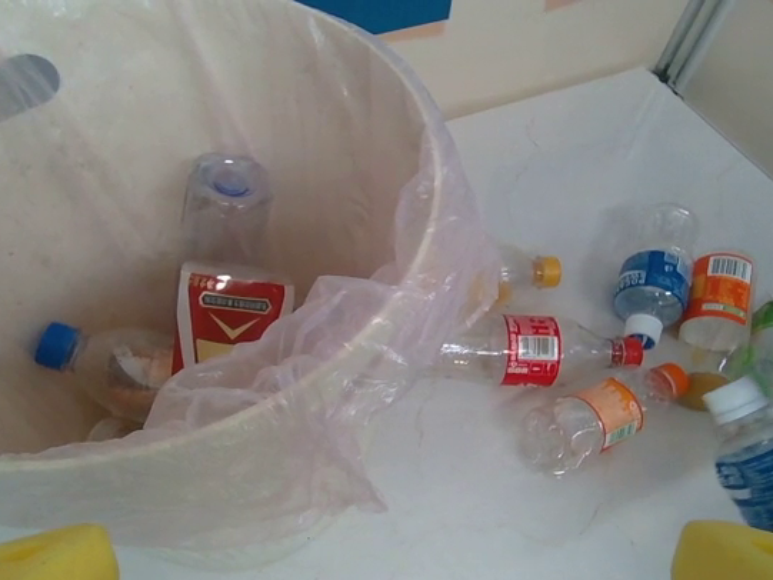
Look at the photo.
Tell me the gap between the fingertips and the white cap at 737,402. [mm]
Answer: 325
Along the approach direction, how far is the red-labelled bottle at 232,315 past the fingertips, in mm?
Answer: 218
Which way is the red-labelled bottle at 232,315, left or right of the gripper jaws?
Answer: left
Does the blue-capped bottle at 59,345 lie on the left-hand or right-hand side of the gripper?
Answer: left
